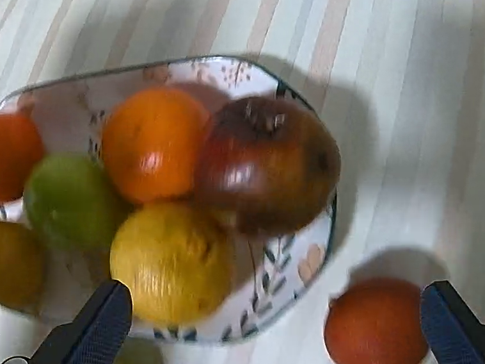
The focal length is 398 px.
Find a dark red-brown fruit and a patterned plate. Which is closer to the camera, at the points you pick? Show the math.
Dark red-brown fruit: at (268, 165), depth ≈ 15.2 cm
Patterned plate: at (310, 254), depth ≈ 19.4 cm
Compare the depths: 15.2 < 19.4
Closer to the camera: dark red-brown fruit
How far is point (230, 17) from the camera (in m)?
0.250
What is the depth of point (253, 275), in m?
0.209
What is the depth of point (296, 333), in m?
0.212
